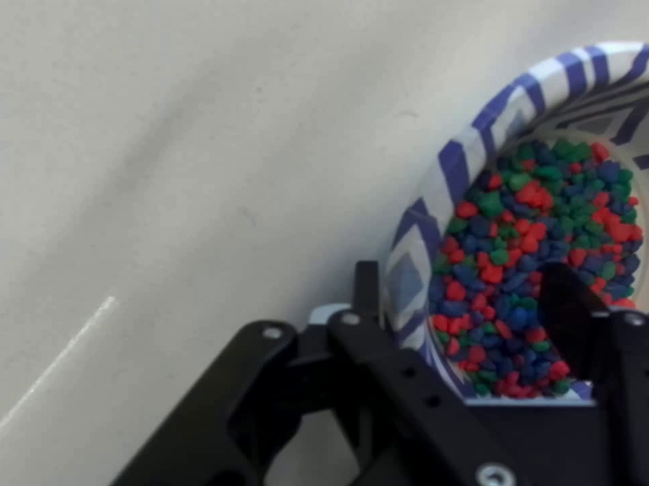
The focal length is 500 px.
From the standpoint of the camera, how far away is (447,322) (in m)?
0.17

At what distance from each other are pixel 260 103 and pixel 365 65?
0.04 m

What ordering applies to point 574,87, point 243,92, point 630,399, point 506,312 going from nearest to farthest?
point 630,399
point 574,87
point 243,92
point 506,312

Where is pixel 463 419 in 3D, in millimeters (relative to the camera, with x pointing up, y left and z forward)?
(-29, -23, 79)

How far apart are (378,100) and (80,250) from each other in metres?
0.10

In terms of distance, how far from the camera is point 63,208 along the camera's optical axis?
5.79 inches

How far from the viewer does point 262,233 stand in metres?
0.16

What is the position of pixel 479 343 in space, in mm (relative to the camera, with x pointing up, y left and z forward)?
(-37, -57, 179)

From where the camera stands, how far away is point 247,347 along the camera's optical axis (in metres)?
0.11

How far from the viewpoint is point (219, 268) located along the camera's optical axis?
0.16 m

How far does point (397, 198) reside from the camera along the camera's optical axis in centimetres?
17.2

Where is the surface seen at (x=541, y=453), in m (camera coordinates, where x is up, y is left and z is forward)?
(-0.036, -0.037, 0.081)

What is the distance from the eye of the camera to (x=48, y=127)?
0.14m

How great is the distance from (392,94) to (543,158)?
5.8cm

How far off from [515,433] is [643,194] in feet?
0.46

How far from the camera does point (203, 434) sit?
0.285ft

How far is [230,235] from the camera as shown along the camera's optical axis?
0.528ft

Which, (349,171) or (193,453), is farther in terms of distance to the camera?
(349,171)

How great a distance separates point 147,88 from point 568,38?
14.2 centimetres

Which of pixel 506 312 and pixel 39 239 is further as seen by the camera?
pixel 506 312

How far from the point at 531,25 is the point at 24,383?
20.0cm

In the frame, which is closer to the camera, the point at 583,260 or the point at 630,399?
the point at 630,399

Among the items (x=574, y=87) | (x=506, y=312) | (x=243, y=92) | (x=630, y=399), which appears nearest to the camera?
(x=630, y=399)
